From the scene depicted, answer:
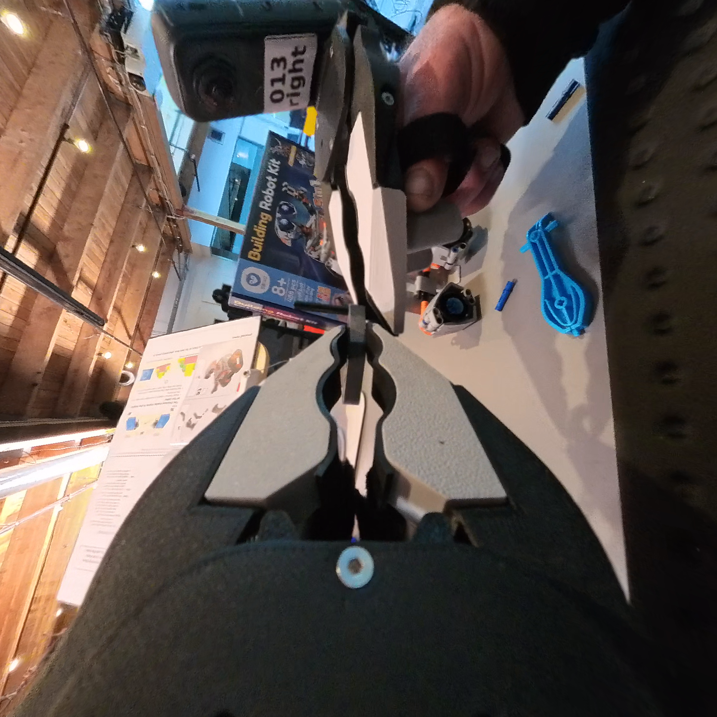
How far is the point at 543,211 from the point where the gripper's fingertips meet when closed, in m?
0.182

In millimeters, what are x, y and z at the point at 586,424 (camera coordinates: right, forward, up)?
(128, 169, -37)

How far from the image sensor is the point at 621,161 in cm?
16.0

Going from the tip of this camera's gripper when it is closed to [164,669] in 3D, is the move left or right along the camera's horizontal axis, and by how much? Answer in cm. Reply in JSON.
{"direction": "left", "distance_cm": 2.6}

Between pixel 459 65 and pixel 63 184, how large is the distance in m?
5.585

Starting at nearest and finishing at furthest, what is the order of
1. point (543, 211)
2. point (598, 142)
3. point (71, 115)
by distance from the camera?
point (598, 142)
point (543, 211)
point (71, 115)

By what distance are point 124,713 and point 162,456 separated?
53.5 centimetres

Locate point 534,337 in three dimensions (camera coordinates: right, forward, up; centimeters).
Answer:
(12.3, 21.1, 1.5)

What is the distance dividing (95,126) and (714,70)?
6.174 metres

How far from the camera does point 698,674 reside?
4.07 inches

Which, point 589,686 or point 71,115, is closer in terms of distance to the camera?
point 589,686

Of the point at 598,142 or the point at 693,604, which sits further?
the point at 598,142

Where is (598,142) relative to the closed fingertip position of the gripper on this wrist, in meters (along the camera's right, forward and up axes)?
(0.139, 0.022, 0.110)

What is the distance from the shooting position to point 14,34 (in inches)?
109.21

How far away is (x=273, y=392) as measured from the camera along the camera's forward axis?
92mm

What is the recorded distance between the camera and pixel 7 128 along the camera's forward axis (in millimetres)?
2853

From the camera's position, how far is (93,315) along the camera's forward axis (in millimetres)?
4176

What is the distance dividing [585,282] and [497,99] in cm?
11.6

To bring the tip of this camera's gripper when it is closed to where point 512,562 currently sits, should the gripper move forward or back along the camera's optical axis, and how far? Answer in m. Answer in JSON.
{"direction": "back", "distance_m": 0.099}

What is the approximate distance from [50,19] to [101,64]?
744 millimetres

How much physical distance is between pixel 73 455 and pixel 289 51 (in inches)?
200.68

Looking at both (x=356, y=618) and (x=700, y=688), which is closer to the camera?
(x=356, y=618)

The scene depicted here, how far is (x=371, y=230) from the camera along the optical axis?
137mm

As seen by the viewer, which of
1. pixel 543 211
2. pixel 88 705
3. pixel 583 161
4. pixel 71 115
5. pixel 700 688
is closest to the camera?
pixel 88 705

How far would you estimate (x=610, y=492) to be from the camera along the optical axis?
0.499 ft

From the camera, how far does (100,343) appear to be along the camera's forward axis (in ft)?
16.076

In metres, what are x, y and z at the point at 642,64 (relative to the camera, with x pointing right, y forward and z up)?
(0.150, 0.159, 0.155)
